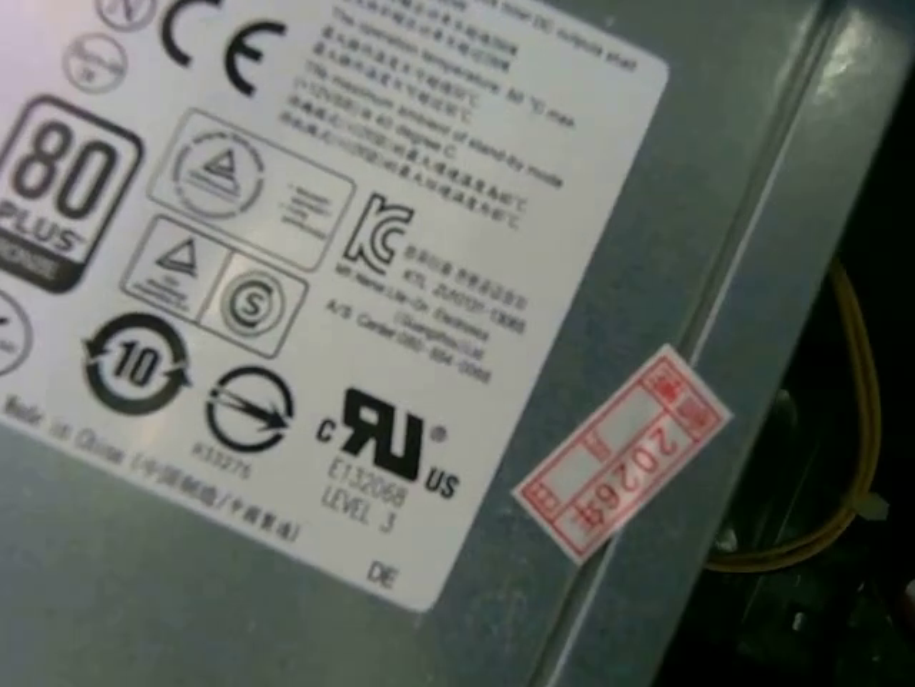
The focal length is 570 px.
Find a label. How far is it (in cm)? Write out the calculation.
Pixel: (655, 422)
Opposite edges: (546, 530), (700, 380)
Apparent size = sqrt((700 - 546)^2 + (530 - 380)^2) = 215 px
Real size: about 1.5 cm
Depth = focal length * real size / apparent size = 570 * 1.5 / 215 = 4.0 cm
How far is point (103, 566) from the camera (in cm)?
3.7
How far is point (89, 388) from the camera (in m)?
0.04
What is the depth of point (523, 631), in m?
0.04
